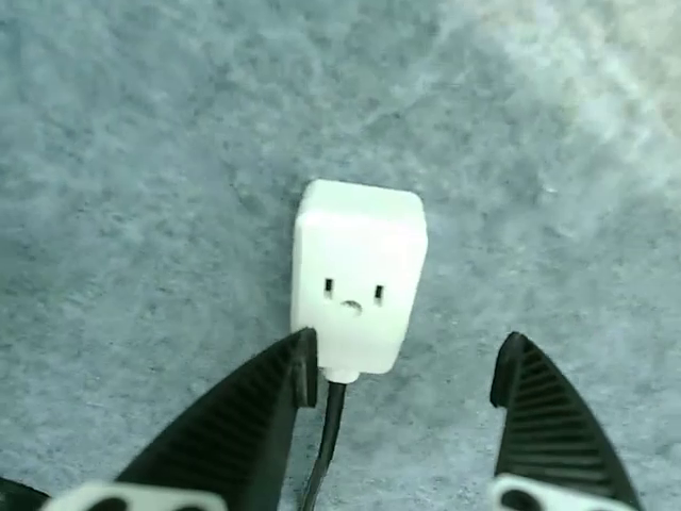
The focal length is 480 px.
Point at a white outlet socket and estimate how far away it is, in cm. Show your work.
Pixel: (360, 278)
Edges: (291, 275), (415, 293)
Size in pixels = sqrt((415 - 291)**2 + (293 - 275)**2) = 125 px
Actual size ~ 3.1 cm
Depth = focal length * actual size / size in pixels = 480 * 3.1 / 125 = 11.9 cm
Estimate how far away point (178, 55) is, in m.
0.106
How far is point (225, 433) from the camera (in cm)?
8.8
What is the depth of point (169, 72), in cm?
10.8
